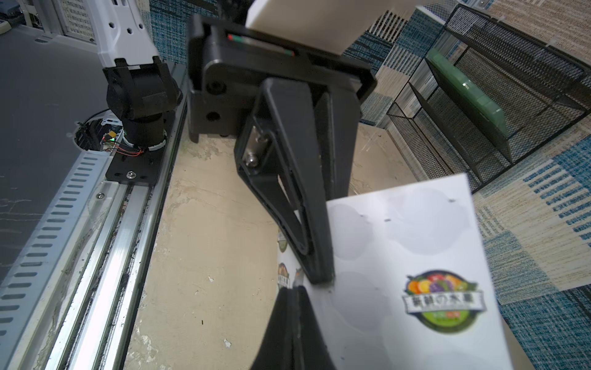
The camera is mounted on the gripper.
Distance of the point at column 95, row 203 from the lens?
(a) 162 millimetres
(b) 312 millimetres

b

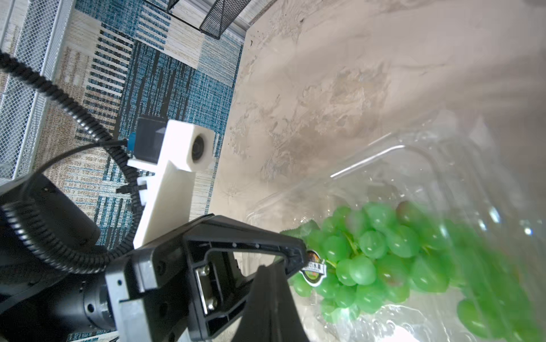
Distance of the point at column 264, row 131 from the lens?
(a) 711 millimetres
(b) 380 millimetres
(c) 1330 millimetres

b

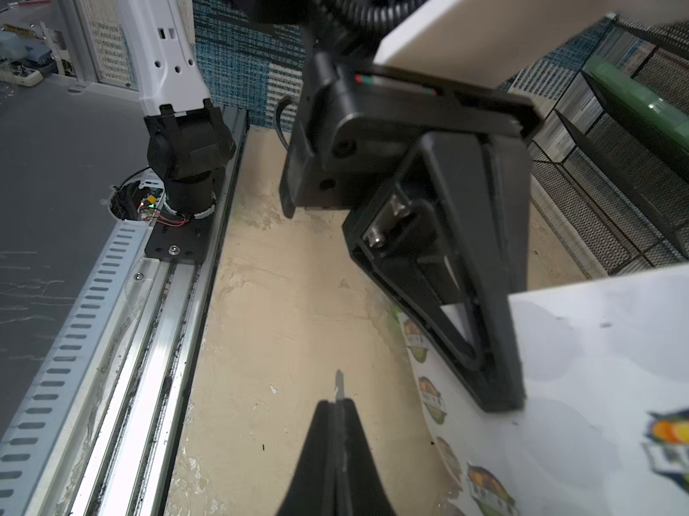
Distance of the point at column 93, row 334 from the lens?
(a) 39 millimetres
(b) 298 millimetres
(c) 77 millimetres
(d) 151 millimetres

b

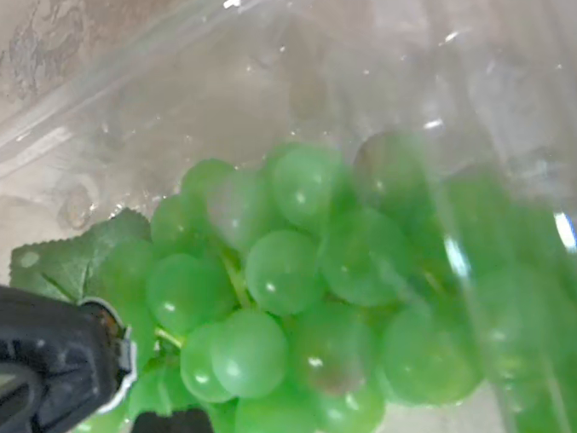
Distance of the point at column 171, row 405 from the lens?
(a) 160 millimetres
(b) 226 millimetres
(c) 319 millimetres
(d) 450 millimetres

a

